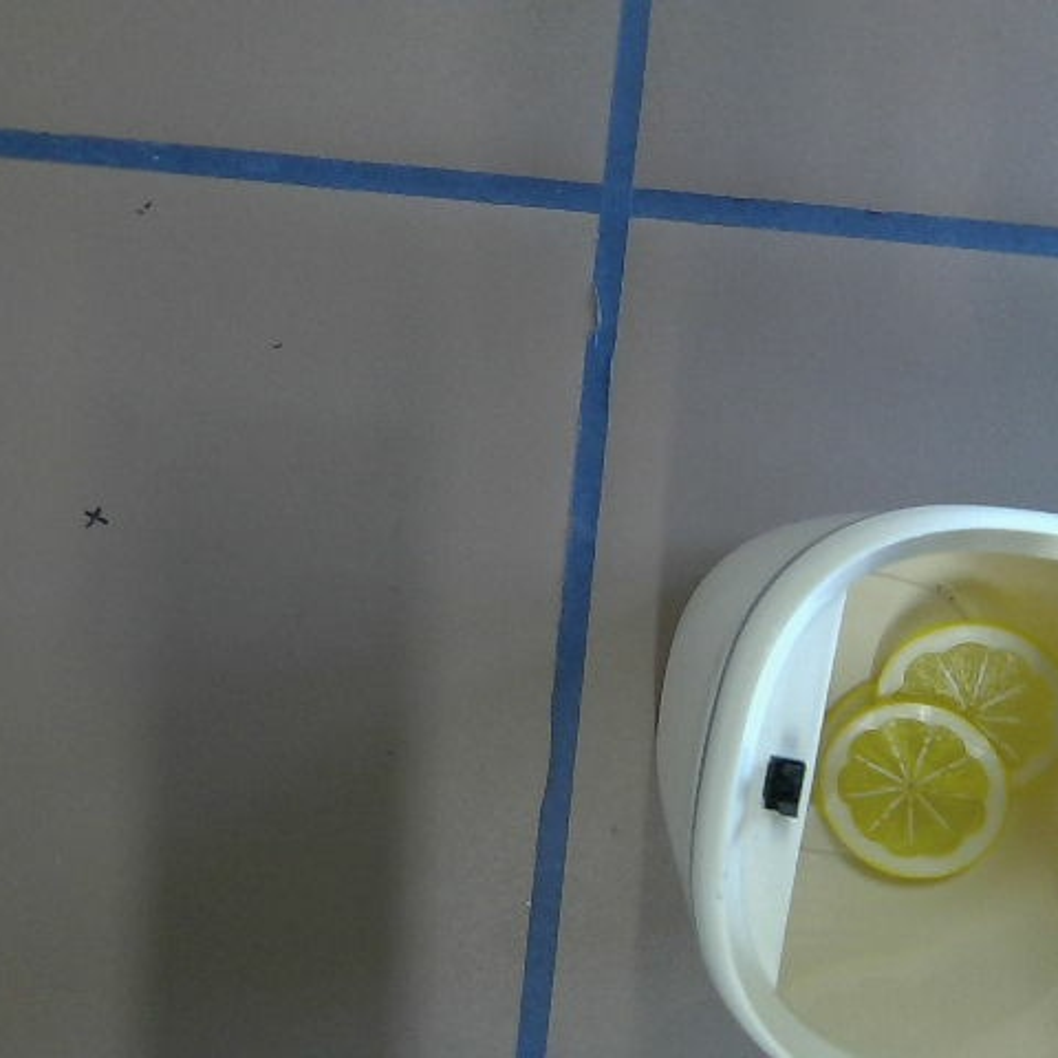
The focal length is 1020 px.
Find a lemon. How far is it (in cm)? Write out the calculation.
Pixel: (911, 776)
Endpoints: (846, 722), (980, 857)
Apparent size = √((980 − 846)² + (857 − 722)²) = 190 px
Real size ≈ 6.3 cm
Depth = focal length × real size ÷ apparent size = 1020 × 6.3 ÷ 190 = 33.8 cm
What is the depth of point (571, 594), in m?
0.35
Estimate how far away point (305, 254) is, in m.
0.35
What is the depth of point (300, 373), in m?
0.35
